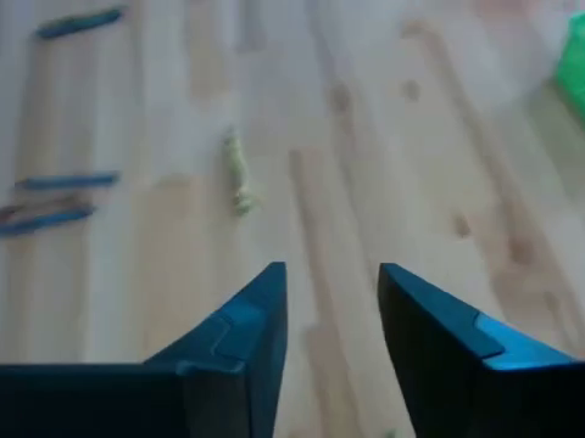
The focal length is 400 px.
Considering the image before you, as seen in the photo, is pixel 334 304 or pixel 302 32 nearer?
pixel 334 304

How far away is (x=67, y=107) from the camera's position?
1.288 feet

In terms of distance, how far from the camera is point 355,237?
31.5cm

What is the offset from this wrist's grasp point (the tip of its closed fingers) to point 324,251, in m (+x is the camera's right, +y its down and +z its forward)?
(0.012, 0.007, 0.204)

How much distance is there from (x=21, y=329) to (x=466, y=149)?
387 millimetres

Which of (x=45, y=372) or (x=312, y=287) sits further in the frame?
(x=312, y=287)

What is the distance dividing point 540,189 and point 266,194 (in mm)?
228

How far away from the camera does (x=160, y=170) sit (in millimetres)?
354

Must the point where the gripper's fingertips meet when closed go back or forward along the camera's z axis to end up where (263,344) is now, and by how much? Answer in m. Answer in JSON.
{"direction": "back", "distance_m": 0.042}

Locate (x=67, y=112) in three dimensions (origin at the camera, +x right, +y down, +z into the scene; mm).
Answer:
(-218, -104, 390)

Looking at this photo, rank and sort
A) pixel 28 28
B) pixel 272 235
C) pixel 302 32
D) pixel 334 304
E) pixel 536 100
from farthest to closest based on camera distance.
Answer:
pixel 28 28 → pixel 302 32 → pixel 536 100 → pixel 272 235 → pixel 334 304

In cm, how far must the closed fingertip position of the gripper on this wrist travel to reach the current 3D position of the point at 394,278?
1.7

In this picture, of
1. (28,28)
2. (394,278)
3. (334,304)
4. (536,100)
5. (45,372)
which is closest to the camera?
(45,372)

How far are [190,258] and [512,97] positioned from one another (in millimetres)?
321

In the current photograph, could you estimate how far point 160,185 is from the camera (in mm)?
348

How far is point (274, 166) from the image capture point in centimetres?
34.8

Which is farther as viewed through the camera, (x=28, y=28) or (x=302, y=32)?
(x=28, y=28)

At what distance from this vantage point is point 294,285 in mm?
304

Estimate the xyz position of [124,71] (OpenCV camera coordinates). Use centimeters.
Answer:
(-17.0, -15.0, 40.6)

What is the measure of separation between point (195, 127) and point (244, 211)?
0.101m

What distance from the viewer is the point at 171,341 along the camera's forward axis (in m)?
0.294

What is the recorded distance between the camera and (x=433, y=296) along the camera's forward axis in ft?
0.276

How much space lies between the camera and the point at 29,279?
0.322 m

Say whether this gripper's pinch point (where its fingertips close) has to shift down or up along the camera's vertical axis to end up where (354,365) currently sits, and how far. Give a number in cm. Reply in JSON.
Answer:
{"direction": "down", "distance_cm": 8.5}

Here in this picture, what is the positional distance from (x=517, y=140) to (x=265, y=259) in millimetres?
242

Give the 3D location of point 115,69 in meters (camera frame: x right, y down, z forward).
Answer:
(-0.180, -0.152, 0.408)

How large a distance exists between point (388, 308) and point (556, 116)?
348 mm
